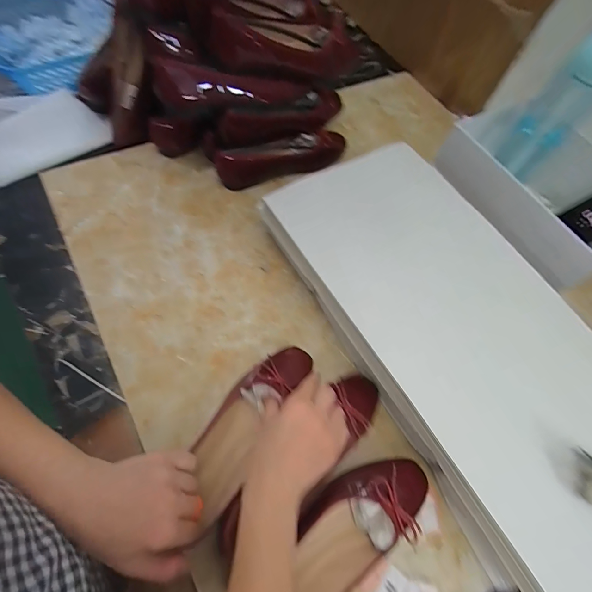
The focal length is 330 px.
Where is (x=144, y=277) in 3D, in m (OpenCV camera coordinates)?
(-0.222, -0.027, 0.484)

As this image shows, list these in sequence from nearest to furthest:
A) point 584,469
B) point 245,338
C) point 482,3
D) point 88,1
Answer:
1. point 584,469
2. point 245,338
3. point 482,3
4. point 88,1

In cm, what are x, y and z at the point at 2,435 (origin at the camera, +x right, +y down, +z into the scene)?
(-25.5, 12.1, 28.6)

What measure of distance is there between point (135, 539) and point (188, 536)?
0.160 ft

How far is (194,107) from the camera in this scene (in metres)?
0.491

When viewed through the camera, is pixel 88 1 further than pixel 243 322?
Yes

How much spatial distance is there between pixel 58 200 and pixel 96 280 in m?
0.158

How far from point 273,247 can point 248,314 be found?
0.123 meters

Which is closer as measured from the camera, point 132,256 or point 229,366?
point 229,366

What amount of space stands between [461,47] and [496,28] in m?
0.083

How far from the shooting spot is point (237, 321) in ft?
1.528

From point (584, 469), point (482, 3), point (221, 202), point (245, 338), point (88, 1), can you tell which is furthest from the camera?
point (88, 1)

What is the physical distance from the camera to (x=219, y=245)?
1.700 feet

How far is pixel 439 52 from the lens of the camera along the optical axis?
0.739m

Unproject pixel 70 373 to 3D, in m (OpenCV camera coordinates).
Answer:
(-0.288, 0.099, 0.422)

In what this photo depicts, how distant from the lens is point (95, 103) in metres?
0.591

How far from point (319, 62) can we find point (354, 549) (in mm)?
636

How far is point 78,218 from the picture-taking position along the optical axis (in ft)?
1.669

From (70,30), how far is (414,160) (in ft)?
2.564

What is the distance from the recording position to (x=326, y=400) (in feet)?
1.186

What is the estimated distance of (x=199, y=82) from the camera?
463 millimetres

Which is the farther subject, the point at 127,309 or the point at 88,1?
the point at 88,1

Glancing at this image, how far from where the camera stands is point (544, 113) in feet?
1.720
